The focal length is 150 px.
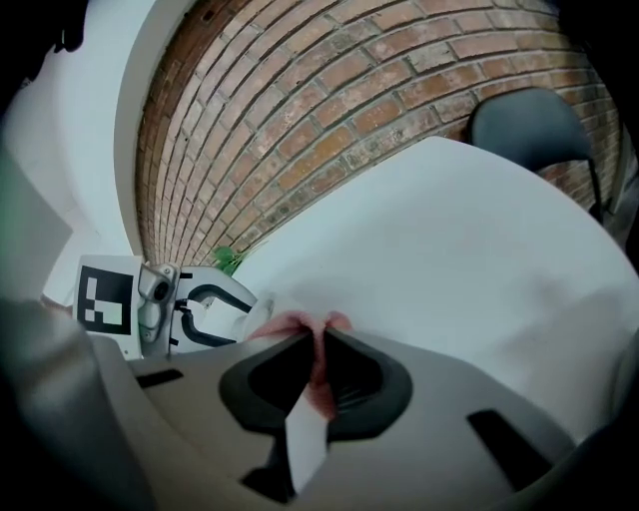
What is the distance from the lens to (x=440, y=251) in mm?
101

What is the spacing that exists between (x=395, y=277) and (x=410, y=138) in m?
0.341

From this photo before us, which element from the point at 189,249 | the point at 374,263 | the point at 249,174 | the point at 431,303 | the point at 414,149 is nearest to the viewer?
the point at 431,303

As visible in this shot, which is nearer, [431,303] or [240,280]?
[431,303]

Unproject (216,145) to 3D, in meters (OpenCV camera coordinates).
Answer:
(-0.299, -0.309, 0.332)

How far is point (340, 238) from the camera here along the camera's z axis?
0.706 feet

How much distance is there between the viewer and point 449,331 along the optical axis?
0.213ft

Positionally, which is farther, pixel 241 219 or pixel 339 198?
pixel 241 219

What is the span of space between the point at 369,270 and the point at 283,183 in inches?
14.35

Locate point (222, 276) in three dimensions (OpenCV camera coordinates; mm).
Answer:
(-111, 30, 154)

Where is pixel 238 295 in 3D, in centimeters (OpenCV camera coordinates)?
(-9.3, 5.2, 15.8)

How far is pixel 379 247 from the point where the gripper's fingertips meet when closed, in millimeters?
102

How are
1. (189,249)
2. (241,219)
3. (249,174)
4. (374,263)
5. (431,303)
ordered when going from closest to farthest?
(431,303) → (374,263) → (249,174) → (241,219) → (189,249)

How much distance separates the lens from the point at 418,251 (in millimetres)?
116

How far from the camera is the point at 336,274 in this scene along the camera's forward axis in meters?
0.168

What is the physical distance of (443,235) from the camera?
10.7 cm

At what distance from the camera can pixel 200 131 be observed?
0.984 ft

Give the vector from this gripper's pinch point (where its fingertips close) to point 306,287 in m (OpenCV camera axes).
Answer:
(-0.010, -0.006, 0.083)

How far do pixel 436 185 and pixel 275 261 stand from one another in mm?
319

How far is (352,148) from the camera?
1.000 feet

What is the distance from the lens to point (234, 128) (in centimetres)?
29.8

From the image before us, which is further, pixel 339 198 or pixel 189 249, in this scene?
pixel 189 249

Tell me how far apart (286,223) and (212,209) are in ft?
1.031

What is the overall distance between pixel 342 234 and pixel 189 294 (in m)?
0.208

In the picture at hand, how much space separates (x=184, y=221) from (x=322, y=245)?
0.757m

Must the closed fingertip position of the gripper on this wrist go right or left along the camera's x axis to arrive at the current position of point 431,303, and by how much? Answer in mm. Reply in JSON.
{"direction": "right", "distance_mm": 82}

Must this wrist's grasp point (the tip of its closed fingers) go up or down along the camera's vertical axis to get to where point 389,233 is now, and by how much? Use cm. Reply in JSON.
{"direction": "up", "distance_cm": 7.3}
